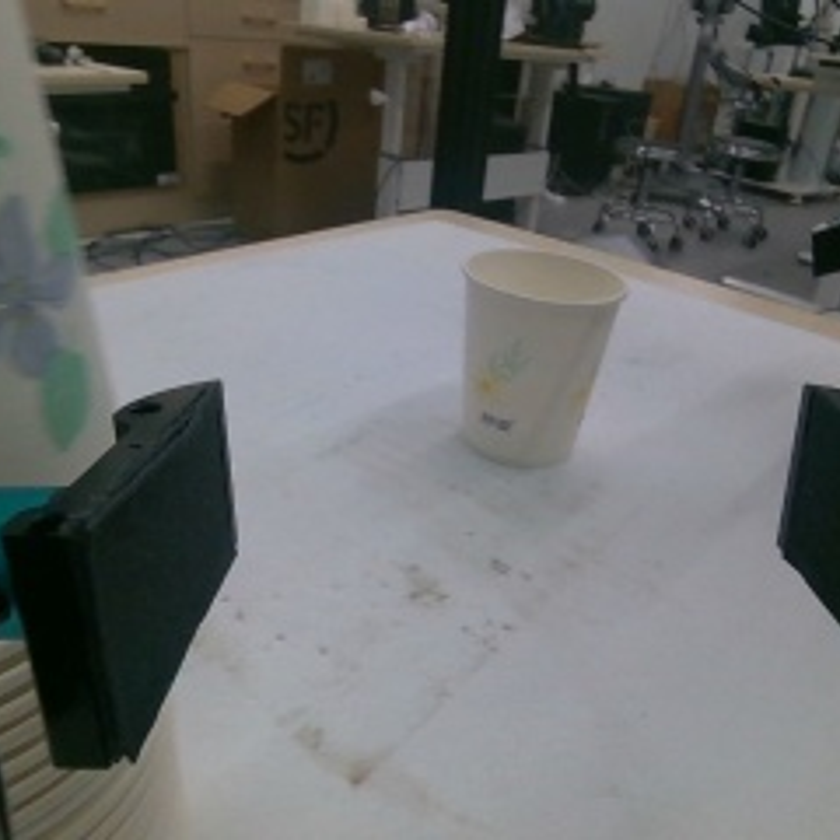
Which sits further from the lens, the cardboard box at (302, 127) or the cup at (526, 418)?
The cardboard box

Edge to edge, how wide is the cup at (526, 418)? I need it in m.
0.06 meters

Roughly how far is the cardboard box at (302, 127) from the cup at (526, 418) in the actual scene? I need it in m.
2.44 meters

